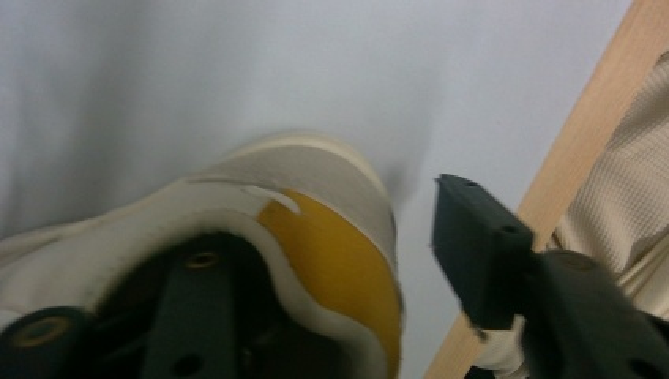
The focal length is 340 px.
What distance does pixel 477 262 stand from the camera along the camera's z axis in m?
0.077

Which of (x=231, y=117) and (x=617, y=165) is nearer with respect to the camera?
(x=231, y=117)

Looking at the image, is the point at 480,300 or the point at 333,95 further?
the point at 333,95

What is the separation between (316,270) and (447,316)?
0.097 meters

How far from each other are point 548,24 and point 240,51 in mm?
101

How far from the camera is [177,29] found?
0.098 m

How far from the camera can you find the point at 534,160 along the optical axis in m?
0.129

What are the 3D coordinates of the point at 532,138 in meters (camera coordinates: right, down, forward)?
(0.073, -0.019, 0.126)

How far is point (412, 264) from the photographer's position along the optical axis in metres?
0.135

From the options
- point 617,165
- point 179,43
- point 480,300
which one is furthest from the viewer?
point 617,165

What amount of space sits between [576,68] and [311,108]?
95mm

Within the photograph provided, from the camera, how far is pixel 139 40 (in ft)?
0.318

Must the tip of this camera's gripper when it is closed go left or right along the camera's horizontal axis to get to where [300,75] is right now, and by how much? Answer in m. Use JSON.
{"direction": "left", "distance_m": 0.020}

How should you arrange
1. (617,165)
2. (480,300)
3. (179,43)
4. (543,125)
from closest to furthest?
1. (480,300)
2. (179,43)
3. (543,125)
4. (617,165)

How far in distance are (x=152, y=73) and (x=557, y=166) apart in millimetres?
168

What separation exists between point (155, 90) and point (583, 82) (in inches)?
5.68

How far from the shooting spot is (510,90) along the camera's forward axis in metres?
0.119

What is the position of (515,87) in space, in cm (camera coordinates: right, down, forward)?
(6.3, -3.6, 11.9)

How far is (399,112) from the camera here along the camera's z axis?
11.5 cm

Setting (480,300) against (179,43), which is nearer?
(480,300)

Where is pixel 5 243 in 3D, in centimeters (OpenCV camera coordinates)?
(-9.7, 1.6, 10.0)

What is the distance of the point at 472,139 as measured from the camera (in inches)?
4.84

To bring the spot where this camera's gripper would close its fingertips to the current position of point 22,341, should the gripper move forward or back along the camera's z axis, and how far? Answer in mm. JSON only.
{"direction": "back", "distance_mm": 62}

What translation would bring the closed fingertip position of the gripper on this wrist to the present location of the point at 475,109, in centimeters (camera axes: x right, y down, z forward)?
(4.0, -3.5, 0.6)

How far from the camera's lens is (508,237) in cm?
7.1

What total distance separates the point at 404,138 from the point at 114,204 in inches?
3.88

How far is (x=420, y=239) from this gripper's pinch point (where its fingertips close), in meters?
0.032
